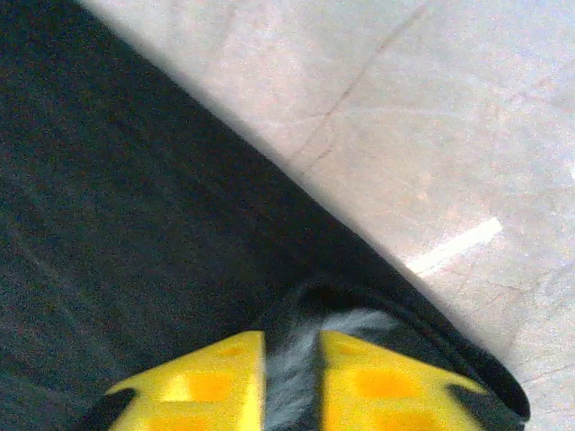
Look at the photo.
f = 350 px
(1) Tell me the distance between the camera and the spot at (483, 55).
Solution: The camera is 0.084 m from the spot at (483, 55).
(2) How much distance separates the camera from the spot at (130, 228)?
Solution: Maybe 0.141 m.
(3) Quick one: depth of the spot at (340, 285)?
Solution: I'd estimate 0.126 m.
